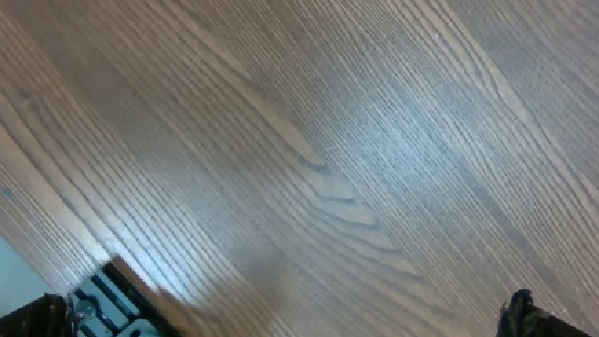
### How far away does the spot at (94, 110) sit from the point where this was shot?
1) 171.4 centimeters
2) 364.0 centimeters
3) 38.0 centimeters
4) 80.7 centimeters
3)

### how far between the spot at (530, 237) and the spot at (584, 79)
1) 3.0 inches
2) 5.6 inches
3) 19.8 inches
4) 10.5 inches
2)

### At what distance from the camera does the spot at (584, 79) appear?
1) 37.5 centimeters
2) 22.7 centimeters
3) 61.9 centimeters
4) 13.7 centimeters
1)

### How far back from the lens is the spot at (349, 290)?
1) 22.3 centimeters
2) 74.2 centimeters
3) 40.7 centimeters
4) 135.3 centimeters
3)

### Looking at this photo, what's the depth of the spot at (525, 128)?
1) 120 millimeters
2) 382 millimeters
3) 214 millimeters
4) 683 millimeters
2)

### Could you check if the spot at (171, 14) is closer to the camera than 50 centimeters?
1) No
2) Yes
2)

